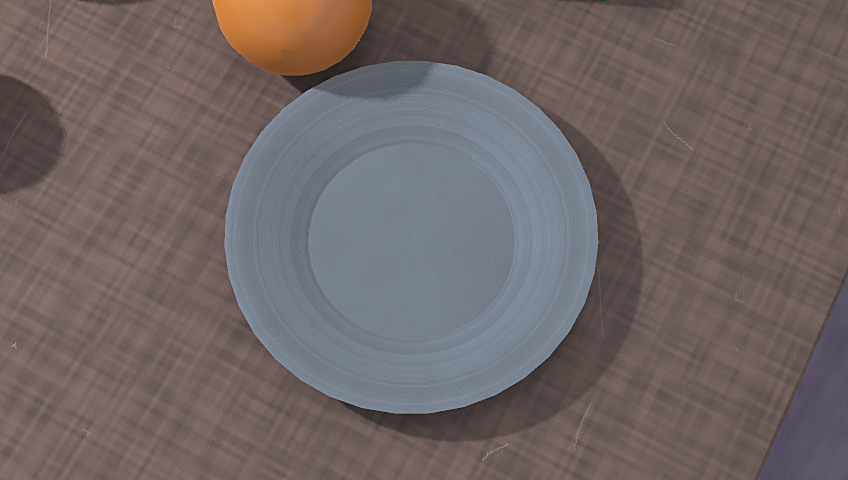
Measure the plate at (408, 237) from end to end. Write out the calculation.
Actual size ≈ 17.3 cm
Opposite edges: (225, 237), (597, 237)
Size in pixels = 597 − 225 = 372 px
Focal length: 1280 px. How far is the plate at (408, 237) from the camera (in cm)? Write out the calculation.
Depth = focal length × actual size / size in pixels = 1280 × 17.3 / 372 = 59.5 cm
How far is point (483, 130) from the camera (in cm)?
62.1
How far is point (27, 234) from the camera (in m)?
0.614
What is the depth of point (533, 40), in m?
0.648
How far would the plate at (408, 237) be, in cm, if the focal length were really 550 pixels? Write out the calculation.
Depth = focal length × actual size / size in pixels = 550 × 17.3 / 372 = 25.6 cm
